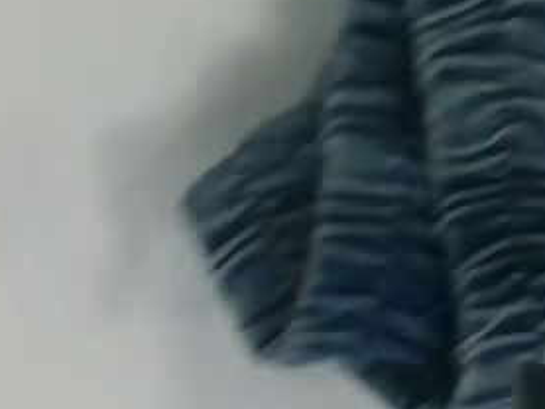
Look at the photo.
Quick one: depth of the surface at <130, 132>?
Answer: 31 centimeters
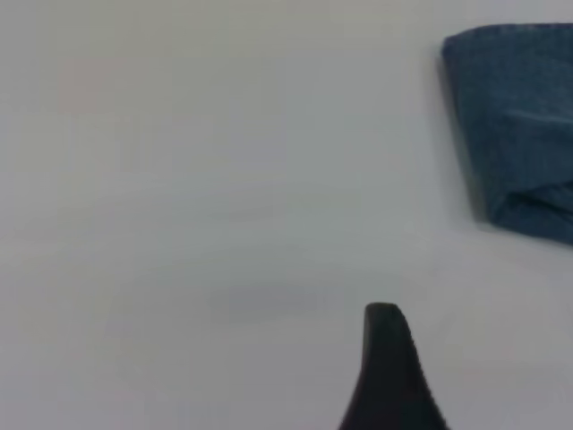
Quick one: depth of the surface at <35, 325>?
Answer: 43 centimeters
